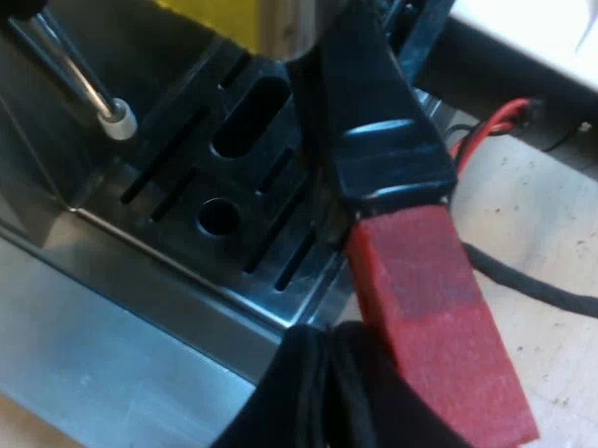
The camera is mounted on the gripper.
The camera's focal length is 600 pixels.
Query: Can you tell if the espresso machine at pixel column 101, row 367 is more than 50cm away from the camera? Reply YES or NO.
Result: NO
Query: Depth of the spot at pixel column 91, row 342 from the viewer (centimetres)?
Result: I'd say 24cm.
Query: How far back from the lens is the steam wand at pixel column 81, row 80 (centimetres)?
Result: About 22cm from the camera.
